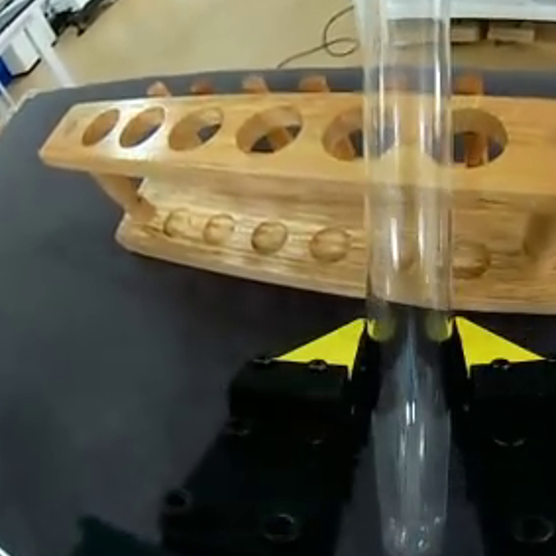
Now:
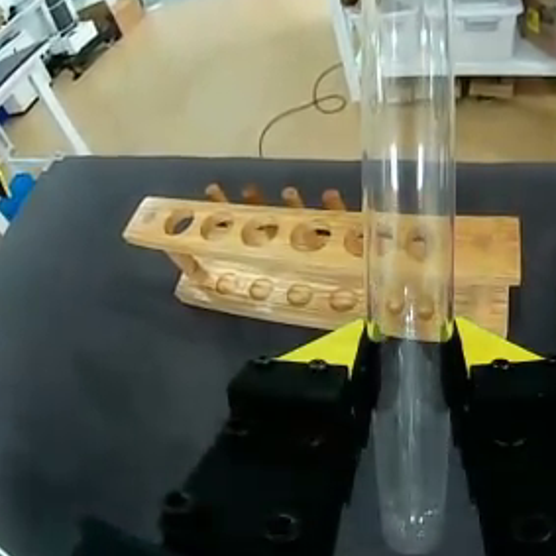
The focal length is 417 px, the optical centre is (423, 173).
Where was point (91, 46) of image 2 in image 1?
[95, 1]
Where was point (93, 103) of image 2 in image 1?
[96, 58]
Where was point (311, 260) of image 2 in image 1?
[261, 170]
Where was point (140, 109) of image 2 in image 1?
[144, 60]
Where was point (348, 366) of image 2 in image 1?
on the gripper
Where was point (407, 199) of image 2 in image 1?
moved
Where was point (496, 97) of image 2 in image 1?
[515, 42]
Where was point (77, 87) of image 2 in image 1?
[81, 43]
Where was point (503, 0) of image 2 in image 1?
out of view
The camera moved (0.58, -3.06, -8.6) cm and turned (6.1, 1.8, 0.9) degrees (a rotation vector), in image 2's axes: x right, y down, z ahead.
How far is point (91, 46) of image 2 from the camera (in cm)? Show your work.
Same point in image 1: (95, 1)
Lens distortion: too large to triangulate
Estimated depth ≈ 255.5 cm
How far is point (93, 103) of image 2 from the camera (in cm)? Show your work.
Same point in image 1: (96, 58)
Lens distortion: too large to triangulate
Estimated depth ≈ 210.7 cm
